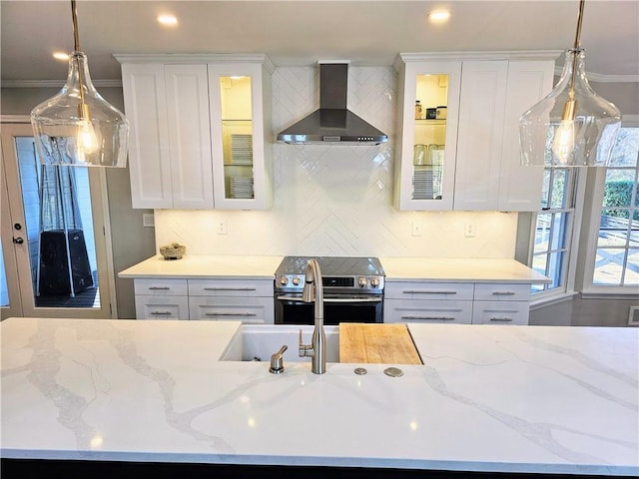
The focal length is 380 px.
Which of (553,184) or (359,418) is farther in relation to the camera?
(553,184)

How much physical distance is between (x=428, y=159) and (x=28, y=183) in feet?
12.3

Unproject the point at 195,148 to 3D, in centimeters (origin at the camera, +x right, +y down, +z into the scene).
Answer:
(-96, -71, 293)

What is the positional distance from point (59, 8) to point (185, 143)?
1.11 meters

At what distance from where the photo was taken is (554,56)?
2699 millimetres

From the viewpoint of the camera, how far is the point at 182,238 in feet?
11.1

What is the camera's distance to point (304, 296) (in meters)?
1.32

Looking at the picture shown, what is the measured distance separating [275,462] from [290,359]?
86 centimetres

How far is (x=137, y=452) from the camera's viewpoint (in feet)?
3.12

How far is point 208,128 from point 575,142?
7.89 feet

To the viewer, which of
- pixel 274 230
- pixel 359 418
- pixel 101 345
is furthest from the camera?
pixel 274 230

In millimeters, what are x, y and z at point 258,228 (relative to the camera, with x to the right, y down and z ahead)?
(-546, -102, 3369)

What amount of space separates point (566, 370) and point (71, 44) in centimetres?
324

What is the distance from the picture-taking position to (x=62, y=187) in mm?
3689

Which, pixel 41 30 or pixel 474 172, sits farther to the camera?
pixel 474 172

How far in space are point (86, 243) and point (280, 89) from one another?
243cm

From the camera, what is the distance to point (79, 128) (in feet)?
4.30

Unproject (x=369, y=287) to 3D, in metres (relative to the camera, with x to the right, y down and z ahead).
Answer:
(0.36, 0.35, 2.73)

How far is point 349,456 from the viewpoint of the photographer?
94cm

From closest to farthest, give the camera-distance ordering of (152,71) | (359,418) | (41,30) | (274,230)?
(359,418) → (41,30) → (152,71) → (274,230)

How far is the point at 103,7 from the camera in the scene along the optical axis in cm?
198

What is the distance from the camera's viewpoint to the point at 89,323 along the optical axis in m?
1.75
